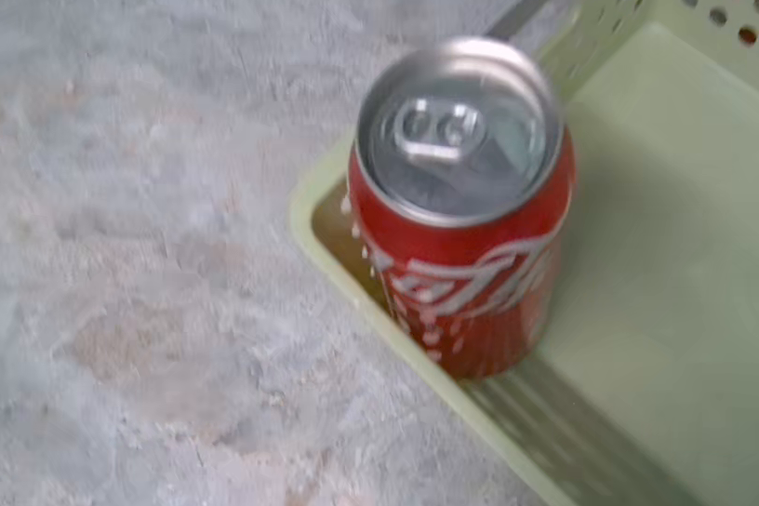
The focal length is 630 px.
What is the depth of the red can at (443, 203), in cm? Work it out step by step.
Real size ~ 6.2 cm
Opposite edges: (348, 185), (561, 225)
Size in the image = sqrt((561 - 348)**2 + (225 - 185)**2) = 217 px
Distance from the camera = focal length * real size / size in the image = 630 * 6.2 / 217 = 18.0 cm
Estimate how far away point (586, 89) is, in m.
0.308
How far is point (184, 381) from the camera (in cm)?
28.4
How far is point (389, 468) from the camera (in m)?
0.260
